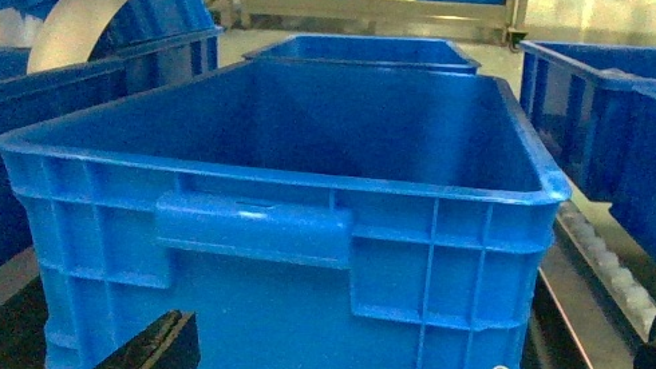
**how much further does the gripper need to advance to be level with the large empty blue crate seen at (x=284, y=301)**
16.5 centimetres

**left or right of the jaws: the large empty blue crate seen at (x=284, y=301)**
Left

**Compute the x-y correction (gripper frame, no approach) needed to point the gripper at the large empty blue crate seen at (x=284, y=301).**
6.1 centimetres to the left; 14.6 centimetres down

